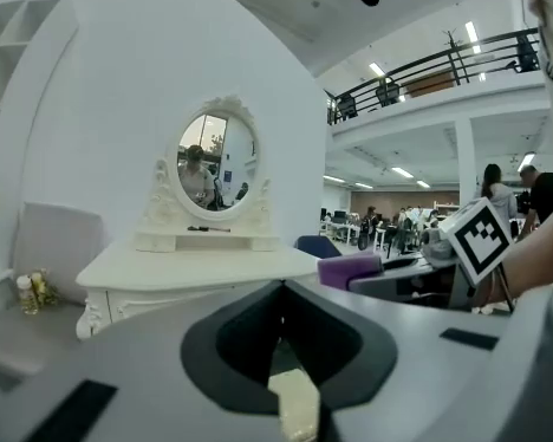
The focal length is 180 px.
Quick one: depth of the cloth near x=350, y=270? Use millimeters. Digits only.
213
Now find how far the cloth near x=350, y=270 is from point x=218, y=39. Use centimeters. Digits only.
135.1
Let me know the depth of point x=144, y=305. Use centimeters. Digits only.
44.0
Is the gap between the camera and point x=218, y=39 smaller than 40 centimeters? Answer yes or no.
No.
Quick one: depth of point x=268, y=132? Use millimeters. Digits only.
1011
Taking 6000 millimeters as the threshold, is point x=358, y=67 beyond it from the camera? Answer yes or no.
No.
